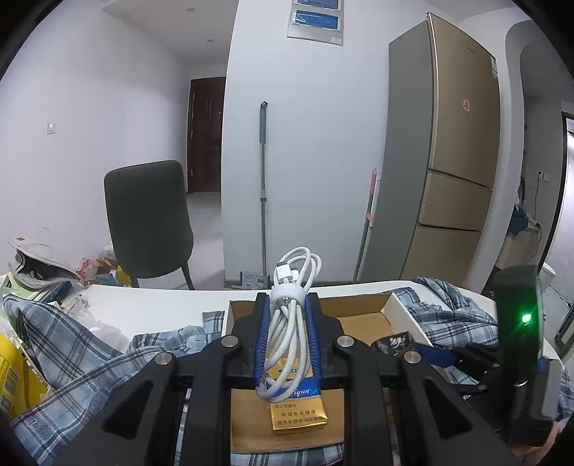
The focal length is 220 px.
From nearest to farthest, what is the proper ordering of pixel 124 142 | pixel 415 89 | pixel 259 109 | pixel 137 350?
pixel 137 350 → pixel 415 89 → pixel 259 109 → pixel 124 142

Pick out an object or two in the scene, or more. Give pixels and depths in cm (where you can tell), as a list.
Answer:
- white round table (151,305): 30.0 cm
- fridge (445,151): 69.9 cm
- packet (300,418): 15.5 cm
- dark chair (147,222): 78.9 cm
- coiled white cable (289,324)
- open cardboard box (362,317): 30.7 cm

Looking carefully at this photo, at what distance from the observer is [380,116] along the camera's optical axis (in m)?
1.073

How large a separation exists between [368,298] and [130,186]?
860 millimetres

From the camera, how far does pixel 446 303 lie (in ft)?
1.140

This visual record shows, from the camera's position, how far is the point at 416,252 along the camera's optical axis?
914 mm

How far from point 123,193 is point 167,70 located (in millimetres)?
2797

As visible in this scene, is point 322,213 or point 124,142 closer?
point 322,213

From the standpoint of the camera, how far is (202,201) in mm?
3456

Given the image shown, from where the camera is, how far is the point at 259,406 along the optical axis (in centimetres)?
17.9

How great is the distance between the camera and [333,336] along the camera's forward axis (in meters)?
0.084

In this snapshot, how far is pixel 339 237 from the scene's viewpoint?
4.592 feet

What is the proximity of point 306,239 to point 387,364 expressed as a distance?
4.358ft

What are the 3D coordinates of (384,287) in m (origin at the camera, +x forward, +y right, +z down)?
(0.399, 0.192, 0.090)

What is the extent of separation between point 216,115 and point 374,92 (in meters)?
3.023

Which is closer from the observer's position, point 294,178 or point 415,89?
point 415,89

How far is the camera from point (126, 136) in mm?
1663

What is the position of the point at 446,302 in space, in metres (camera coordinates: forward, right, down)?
(0.344, 0.319, 0.120)
